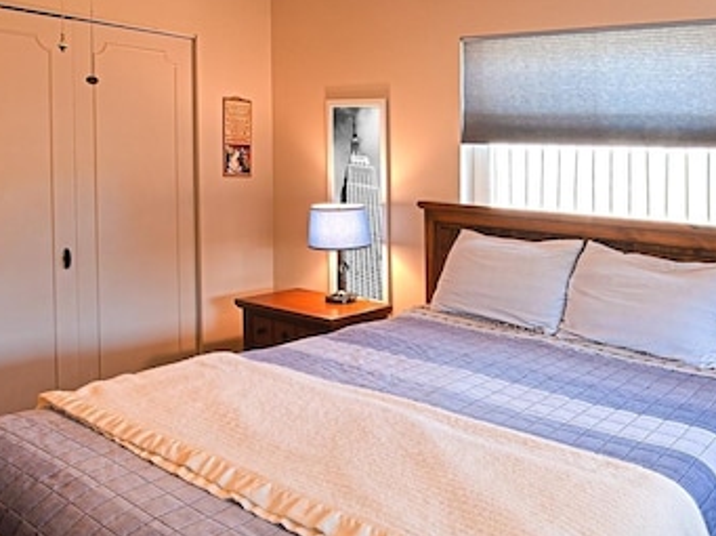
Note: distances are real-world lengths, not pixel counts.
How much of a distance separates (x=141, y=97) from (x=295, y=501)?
3.05 metres

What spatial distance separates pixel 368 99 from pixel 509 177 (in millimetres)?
928

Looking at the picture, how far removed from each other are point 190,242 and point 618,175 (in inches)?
90.9

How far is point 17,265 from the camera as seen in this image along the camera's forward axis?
12.6ft

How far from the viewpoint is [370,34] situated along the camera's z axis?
13.7ft

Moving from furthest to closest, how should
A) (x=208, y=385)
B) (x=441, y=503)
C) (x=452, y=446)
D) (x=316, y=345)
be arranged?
(x=316, y=345) → (x=208, y=385) → (x=452, y=446) → (x=441, y=503)

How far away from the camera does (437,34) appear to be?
3879 millimetres

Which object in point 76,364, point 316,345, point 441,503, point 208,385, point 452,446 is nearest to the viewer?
point 441,503

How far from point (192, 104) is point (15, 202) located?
106 cm

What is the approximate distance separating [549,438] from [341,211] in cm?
223

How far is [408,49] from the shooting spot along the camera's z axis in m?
4.01

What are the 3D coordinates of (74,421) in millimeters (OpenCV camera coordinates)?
(-746, 416, 2220)

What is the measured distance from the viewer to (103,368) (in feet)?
13.5

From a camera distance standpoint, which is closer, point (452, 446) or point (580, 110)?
point (452, 446)

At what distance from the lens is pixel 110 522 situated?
5.28ft

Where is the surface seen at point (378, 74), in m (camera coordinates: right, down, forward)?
(0.12, -0.96, 4.16)

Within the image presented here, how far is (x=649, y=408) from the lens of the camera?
6.98 feet

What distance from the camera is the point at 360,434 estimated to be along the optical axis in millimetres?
1978

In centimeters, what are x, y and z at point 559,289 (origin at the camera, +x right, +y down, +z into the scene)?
(80, 8, 307)

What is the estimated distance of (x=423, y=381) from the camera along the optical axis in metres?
2.47

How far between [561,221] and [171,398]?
179cm

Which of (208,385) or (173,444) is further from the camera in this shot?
(208,385)

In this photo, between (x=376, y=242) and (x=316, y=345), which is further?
(x=376, y=242)
